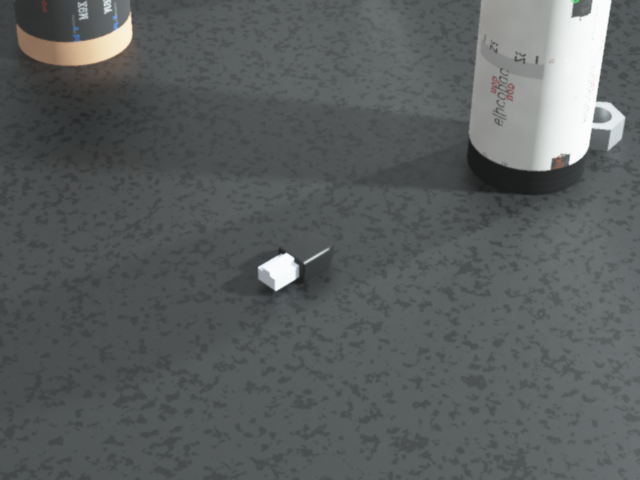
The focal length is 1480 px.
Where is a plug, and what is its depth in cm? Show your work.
Pixel: (297, 260)
Edge pixels: (262, 281), (330, 241)
Apparent size = sqrt((330 - 262)**2 + (281 - 241)**2) = 79 px
Actual size ~ 3.8 cm
Distance = focal length * actual size / apparent size = 1480 * 3.8 / 79 = 71.2 cm
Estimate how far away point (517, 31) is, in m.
0.683
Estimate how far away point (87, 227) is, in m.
0.709
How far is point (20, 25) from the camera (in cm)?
82.5
